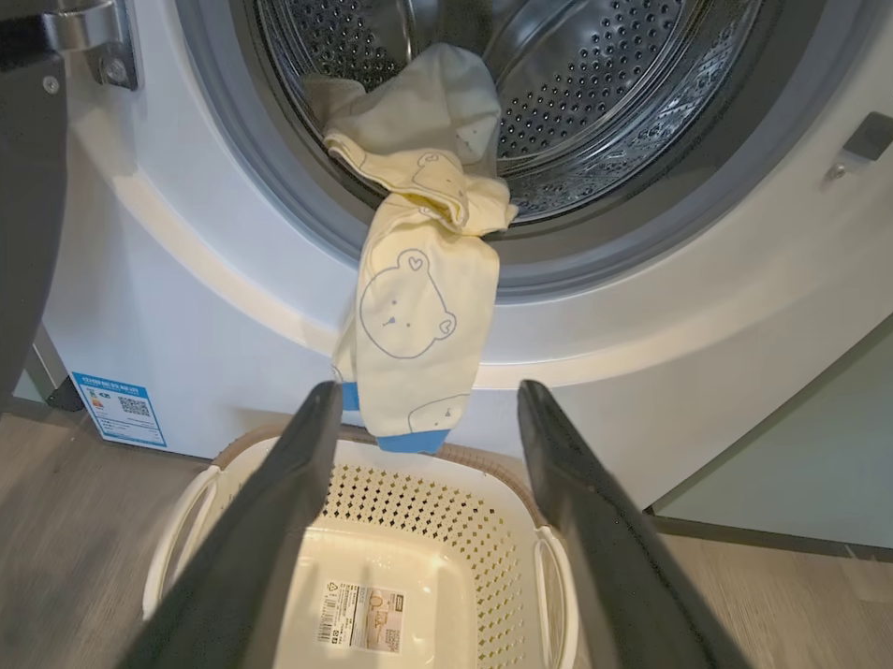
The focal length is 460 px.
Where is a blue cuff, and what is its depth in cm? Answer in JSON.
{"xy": [414, 443], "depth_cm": 38.4}
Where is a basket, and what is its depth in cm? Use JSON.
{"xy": [430, 581], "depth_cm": 47.4}
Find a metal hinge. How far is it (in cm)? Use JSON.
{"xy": [84, 29], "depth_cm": 19.8}
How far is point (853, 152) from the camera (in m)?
0.23
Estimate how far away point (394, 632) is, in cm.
43.3
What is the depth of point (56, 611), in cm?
39.8
